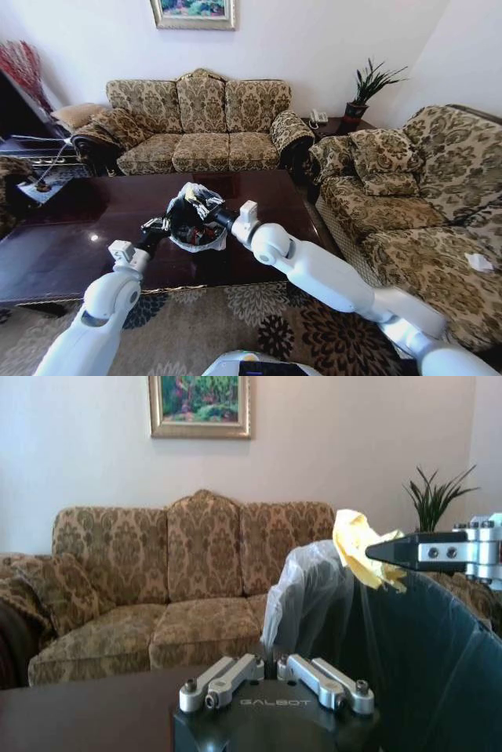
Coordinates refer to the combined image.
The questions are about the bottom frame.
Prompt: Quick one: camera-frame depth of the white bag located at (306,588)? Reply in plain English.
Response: In this image, the depth of the white bag located at (306,588) is roughly 26.3 cm.

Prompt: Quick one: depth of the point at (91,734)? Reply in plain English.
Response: In this image, the depth of the point at (91,734) is roughly 62.6 cm.

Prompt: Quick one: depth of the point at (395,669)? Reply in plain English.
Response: In this image, the depth of the point at (395,669) is roughly 27.4 cm.

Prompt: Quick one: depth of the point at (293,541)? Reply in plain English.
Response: In this image, the depth of the point at (293,541) is roughly 184.7 cm.

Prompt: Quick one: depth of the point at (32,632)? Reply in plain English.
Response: In this image, the depth of the point at (32,632) is roughly 119.7 cm.

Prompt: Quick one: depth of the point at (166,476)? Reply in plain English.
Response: In this image, the depth of the point at (166,476) is roughly 201.7 cm.

